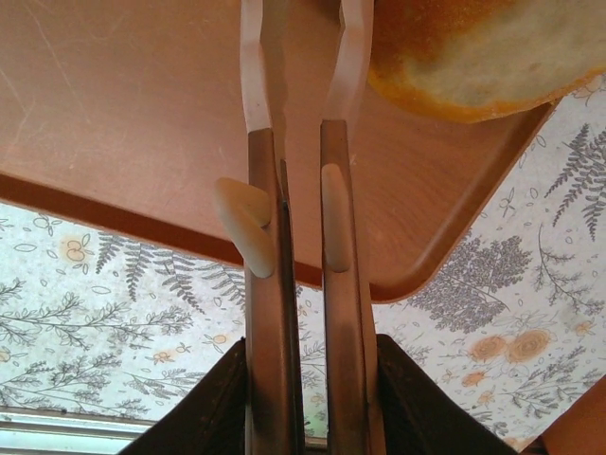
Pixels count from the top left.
<question>Checking: how far is pixel 226,336 from my camera right now?</question>
<answer>I'd estimate 10.0 inches.</answer>
<question>Checking: how far is pixel 93,368 from my camera right now?</question>
<answer>I'd estimate 9.7 inches.</answer>
<question>Checking: how far is pixel 382,329 from my camera right now?</question>
<answer>I'd estimate 10.9 inches.</answer>
<question>Checking: how far is pixel 575,204 from my camera right now?</question>
<answer>I'd estimate 9.9 inches.</answer>
